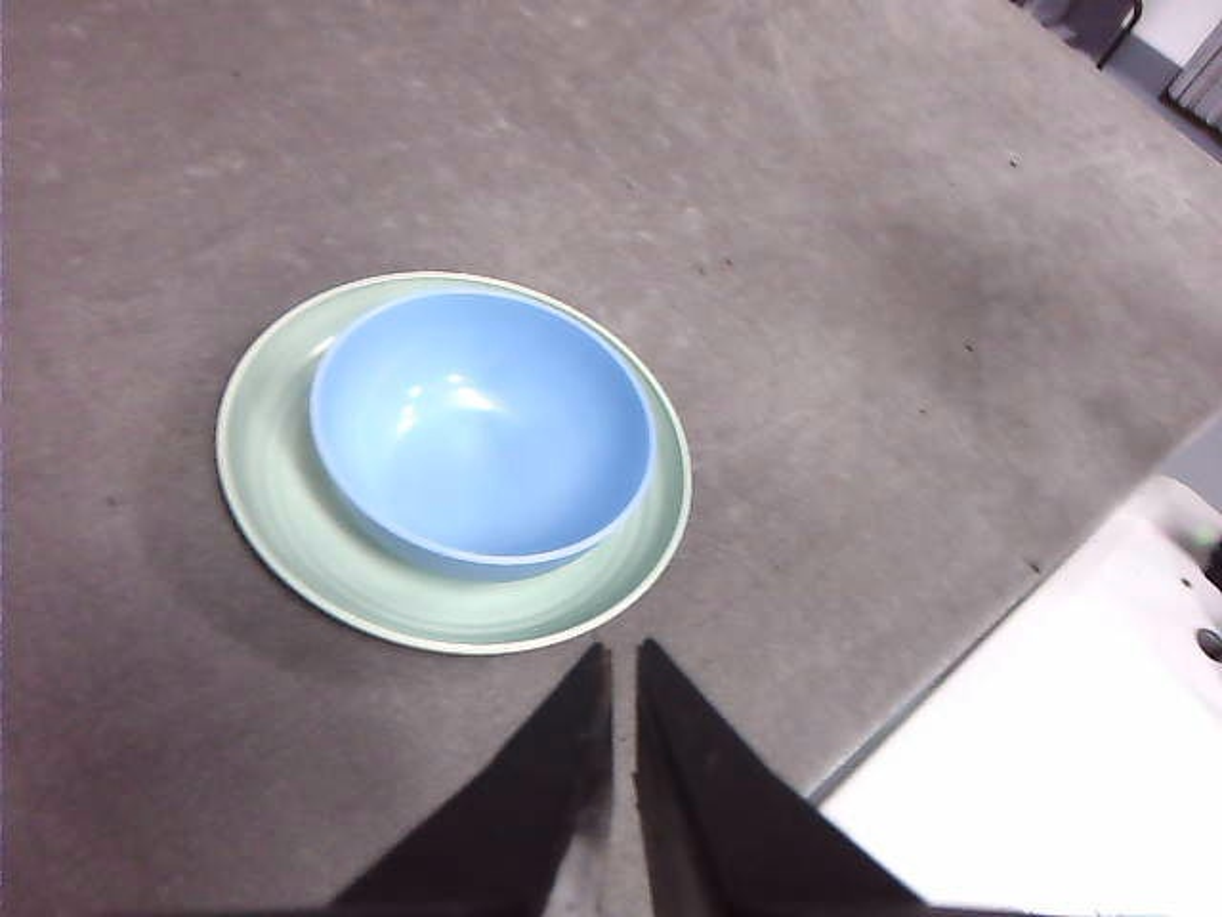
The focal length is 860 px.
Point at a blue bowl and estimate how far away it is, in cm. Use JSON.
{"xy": [482, 425], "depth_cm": 40.7}
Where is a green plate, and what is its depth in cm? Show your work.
Location: (291, 514)
Opposite edges: (218, 419), (687, 507)
Size in pixels = sqrt((687 - 218)^2 + (507 - 419)^2) = 477 px
True size ≈ 20.3 cm
Distance = focal length * true size / size in pixels = 860 * 20.3 / 477 = 36.6 cm
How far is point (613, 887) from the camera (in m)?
0.312
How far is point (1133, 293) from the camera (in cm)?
66.6
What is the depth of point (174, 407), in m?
0.375
